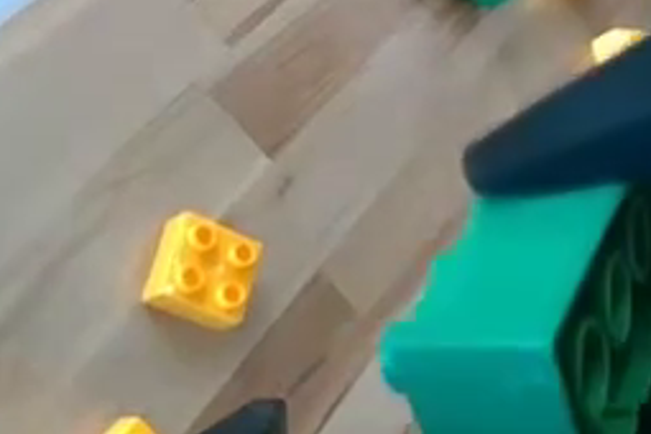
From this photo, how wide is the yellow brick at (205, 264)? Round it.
0.04 meters or so.

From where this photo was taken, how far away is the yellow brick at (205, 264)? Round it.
The camera is 0.30 meters from the yellow brick at (205, 264).

